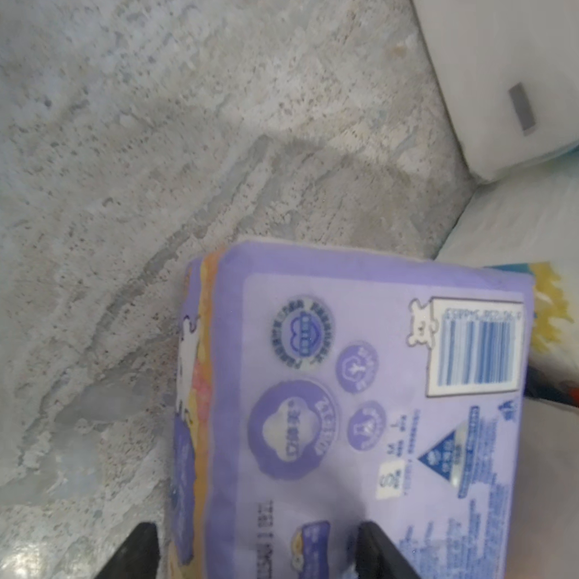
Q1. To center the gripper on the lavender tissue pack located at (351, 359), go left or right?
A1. right

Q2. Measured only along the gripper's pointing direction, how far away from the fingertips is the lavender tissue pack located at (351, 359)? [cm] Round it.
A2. 1

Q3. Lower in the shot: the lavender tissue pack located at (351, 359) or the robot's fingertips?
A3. the robot's fingertips

